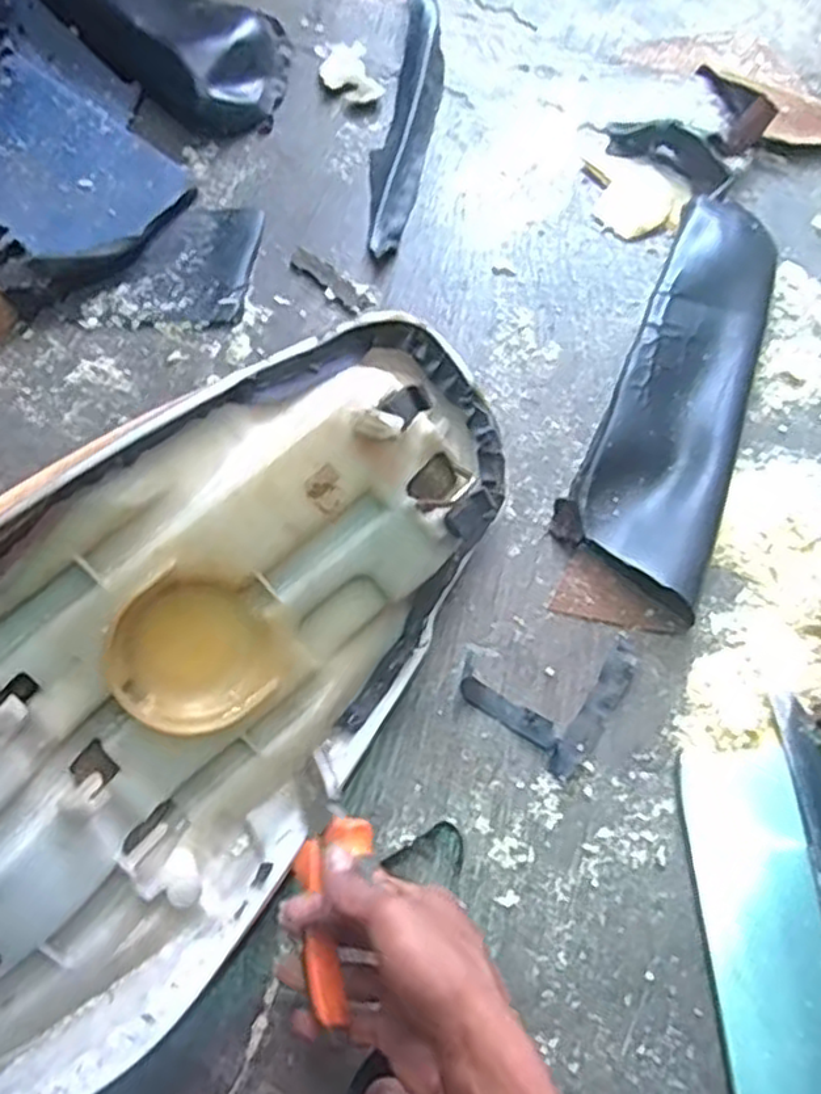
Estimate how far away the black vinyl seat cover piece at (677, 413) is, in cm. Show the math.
Endpoints: (739, 204), (628, 592)
Real size ≈ 31.8 cm
Size in pixels = √((739 - 628)² + (592 - 204)²) = 404 px
Focal length ≈ 840 px
Depth = focal length · real size / size in pixels = 840 · 31.8 / 404 = 66.1 cm
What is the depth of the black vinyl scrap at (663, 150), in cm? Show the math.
Endpoints: (610, 124), (732, 181)
Real size ≈ 12.2 cm
Size in pixels = √((732 - 610)² + (181 - 124)²) = 135 px
Depth = focal length · real size / size in pixels = 840 · 12.2 / 135 = 75.9 cm
